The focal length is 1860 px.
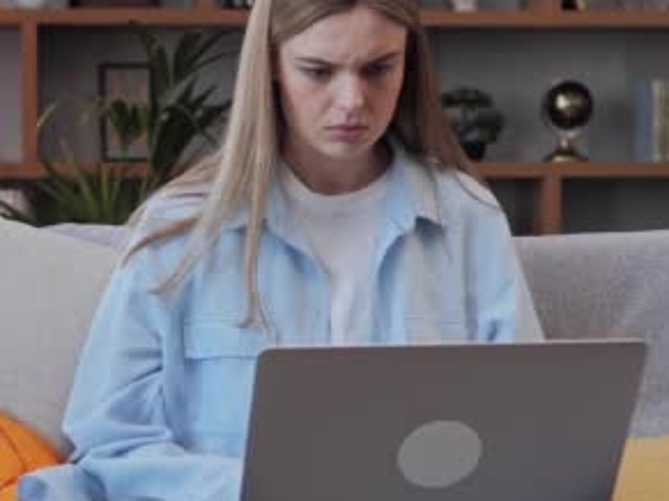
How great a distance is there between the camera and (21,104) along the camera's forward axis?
4.50 metres

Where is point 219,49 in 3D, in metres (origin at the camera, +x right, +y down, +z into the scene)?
(-0.28, -0.50, 4.60)

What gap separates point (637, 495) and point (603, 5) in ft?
9.19

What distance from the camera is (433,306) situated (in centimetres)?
211

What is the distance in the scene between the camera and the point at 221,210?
82.0 inches

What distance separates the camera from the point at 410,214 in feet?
6.96

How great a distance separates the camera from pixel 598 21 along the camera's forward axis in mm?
4452

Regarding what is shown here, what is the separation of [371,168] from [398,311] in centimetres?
21

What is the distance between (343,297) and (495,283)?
175 millimetres

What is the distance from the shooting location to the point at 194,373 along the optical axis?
2062 mm

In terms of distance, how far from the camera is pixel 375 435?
1644mm

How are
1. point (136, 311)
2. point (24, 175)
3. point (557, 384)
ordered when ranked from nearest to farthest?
point (557, 384) → point (136, 311) → point (24, 175)

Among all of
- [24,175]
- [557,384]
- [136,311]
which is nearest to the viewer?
[557,384]

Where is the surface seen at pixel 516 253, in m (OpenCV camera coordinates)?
(0.21, 0.00, 2.17)

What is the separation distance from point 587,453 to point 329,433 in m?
0.25

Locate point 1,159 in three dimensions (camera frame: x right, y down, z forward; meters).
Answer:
(-0.83, -0.23, 4.61)

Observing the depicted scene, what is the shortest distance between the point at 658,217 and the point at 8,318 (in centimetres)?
297

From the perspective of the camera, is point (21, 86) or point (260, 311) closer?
point (260, 311)

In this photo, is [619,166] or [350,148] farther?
[619,166]

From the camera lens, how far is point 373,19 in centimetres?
207

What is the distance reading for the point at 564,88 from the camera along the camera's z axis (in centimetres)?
457

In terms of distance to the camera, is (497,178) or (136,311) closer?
(136,311)

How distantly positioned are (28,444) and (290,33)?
21.2 inches
